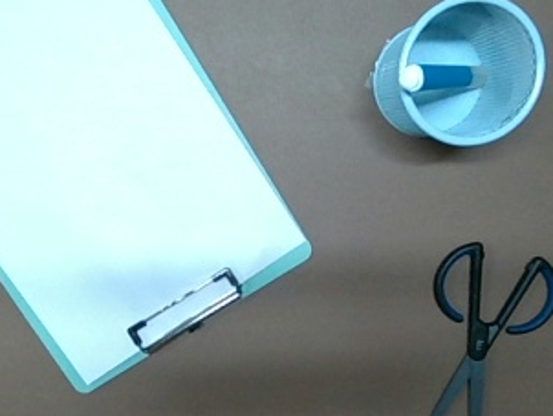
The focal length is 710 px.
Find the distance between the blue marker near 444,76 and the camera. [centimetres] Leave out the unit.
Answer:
47.1
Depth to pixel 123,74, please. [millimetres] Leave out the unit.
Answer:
537
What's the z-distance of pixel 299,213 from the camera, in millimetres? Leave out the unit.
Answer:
552
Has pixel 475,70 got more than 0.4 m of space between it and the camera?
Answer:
yep
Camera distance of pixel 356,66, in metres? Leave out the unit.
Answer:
0.546
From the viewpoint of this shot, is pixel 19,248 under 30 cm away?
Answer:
nope
